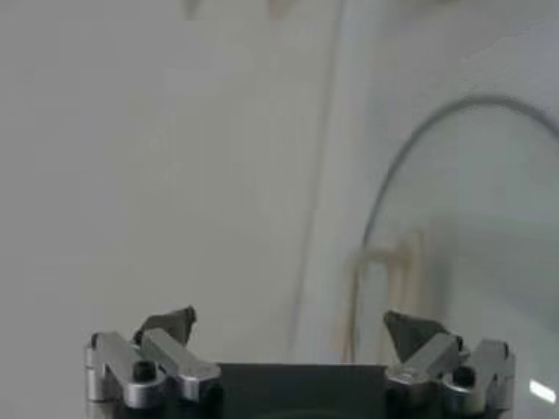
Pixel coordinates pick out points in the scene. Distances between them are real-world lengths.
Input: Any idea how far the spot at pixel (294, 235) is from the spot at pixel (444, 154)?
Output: 13.6 inches
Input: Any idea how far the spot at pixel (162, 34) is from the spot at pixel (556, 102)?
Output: 19.5 inches
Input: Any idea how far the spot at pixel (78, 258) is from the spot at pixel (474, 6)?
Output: 21.0 inches
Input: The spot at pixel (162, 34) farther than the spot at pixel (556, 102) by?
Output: 14.4 inches
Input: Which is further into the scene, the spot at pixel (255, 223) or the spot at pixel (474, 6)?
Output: the spot at pixel (255, 223)
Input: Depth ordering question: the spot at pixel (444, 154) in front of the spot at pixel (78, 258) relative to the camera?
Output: yes
